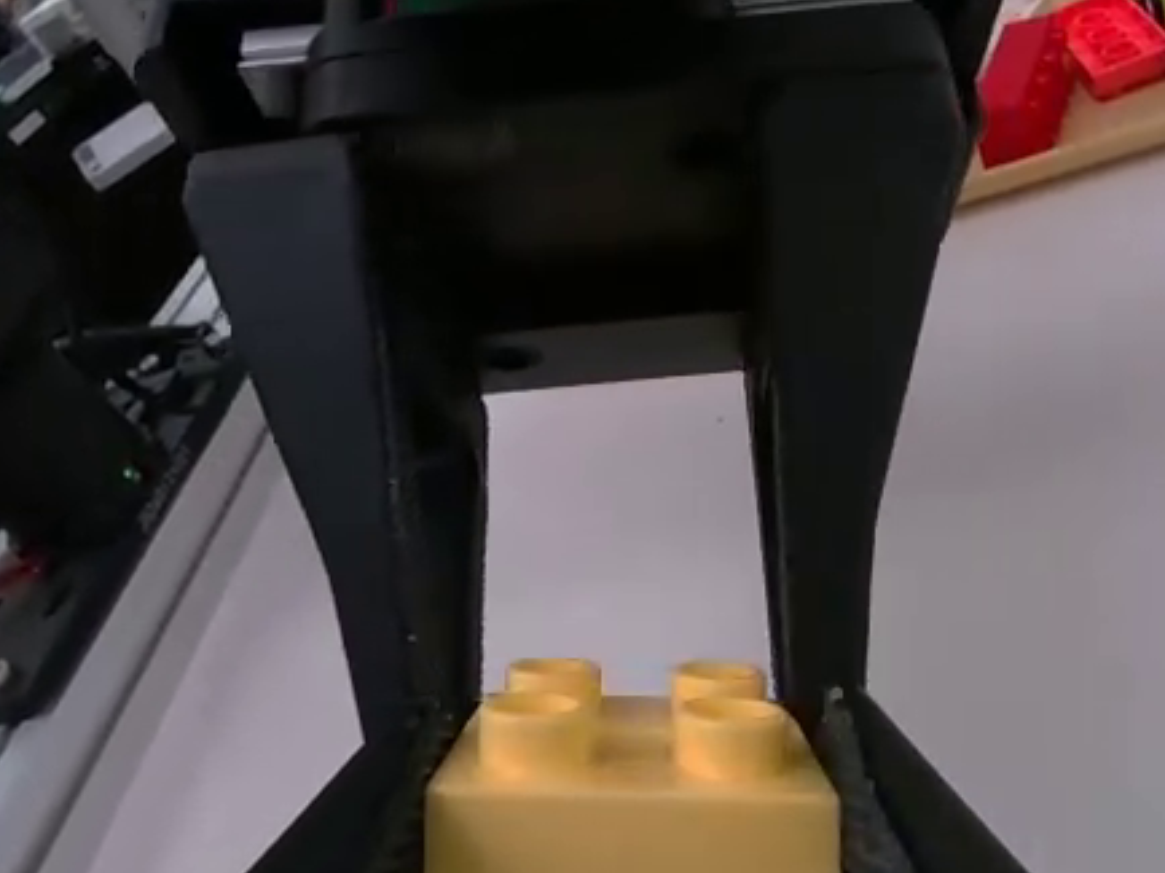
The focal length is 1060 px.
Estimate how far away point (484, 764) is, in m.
0.08
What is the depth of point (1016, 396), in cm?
31.9
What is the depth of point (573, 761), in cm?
8.2
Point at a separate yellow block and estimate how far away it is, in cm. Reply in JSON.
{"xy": [626, 847], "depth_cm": 7.8}
